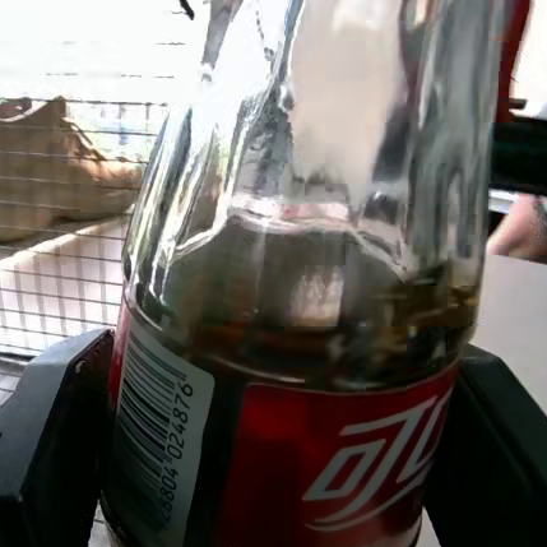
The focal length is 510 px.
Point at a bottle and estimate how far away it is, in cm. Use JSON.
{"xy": [232, 462], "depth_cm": 5.9}
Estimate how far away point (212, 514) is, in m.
0.062
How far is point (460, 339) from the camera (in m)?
0.063
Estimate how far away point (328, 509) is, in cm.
6.0
